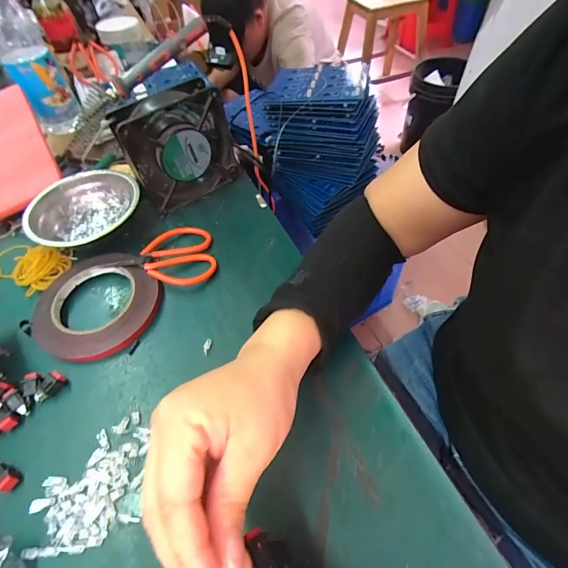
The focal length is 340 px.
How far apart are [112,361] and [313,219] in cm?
58.5

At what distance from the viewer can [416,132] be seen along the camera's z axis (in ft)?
5.703

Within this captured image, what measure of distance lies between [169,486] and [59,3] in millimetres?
868

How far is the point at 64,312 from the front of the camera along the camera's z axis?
34.1 cm

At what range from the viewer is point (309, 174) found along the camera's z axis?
763 millimetres

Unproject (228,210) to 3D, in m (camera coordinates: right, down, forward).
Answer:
(-0.070, -0.093, 0.429)

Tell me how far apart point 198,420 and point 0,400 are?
234 millimetres

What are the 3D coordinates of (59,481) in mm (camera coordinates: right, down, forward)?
(-168, 148, 252)

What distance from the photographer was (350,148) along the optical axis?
684mm

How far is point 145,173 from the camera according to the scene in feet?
1.412

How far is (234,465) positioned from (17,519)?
195mm

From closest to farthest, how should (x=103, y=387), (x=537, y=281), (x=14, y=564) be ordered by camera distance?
(x=537, y=281) → (x=14, y=564) → (x=103, y=387)

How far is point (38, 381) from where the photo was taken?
293 millimetres

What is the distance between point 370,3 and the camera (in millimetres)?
2217

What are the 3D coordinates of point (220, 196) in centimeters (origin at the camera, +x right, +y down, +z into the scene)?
(-8.4, -11.6, 44.9)

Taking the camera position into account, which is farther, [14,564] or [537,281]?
[14,564]

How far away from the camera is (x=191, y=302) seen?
0.352m

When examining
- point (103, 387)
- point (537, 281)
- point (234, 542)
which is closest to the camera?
point (234, 542)

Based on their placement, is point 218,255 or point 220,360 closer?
point 220,360

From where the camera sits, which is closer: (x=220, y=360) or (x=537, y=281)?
(x=537, y=281)

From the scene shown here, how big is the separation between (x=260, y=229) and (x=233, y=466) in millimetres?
283

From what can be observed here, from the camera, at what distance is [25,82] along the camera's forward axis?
49.7cm

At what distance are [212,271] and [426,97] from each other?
1712 millimetres
